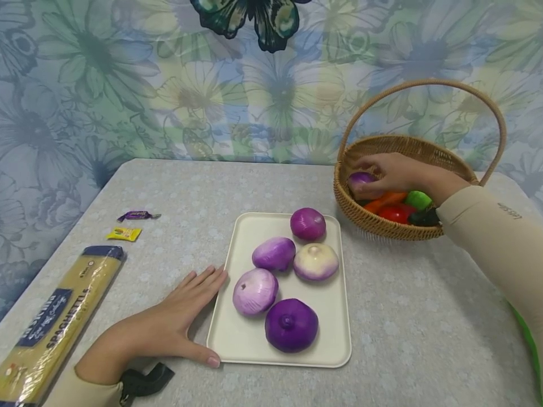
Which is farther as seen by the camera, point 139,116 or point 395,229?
point 139,116

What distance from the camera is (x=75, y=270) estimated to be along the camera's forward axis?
485 mm

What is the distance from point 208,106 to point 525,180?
2.606 feet

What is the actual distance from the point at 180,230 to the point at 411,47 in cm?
57.0

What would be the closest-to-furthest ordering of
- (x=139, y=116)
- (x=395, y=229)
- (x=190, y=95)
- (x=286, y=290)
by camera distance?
(x=395, y=229), (x=286, y=290), (x=190, y=95), (x=139, y=116)

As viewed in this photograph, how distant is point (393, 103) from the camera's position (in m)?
0.531

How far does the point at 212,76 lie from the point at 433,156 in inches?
19.42

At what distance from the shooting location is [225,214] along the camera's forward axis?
59.6cm

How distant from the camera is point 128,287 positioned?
49.0cm

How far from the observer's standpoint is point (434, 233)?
41.6 centimetres

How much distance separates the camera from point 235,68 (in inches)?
20.96

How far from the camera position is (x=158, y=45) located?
0.483 meters

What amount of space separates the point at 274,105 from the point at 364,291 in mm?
439

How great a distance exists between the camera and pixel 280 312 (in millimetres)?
391

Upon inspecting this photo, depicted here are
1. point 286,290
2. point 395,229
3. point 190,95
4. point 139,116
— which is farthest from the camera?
point 139,116

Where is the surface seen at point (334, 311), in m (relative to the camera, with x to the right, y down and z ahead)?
(0.102, 0.194, 0.433)

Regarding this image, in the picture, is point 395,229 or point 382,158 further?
point 382,158

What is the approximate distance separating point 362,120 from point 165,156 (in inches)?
19.78

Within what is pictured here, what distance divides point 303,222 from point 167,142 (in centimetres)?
41.2

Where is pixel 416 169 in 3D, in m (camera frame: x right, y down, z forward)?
(0.230, -0.060, 0.418)

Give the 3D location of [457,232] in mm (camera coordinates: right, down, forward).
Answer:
(258, 45, 361)

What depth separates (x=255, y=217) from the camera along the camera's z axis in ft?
1.863

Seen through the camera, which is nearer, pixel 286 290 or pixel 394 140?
pixel 286 290
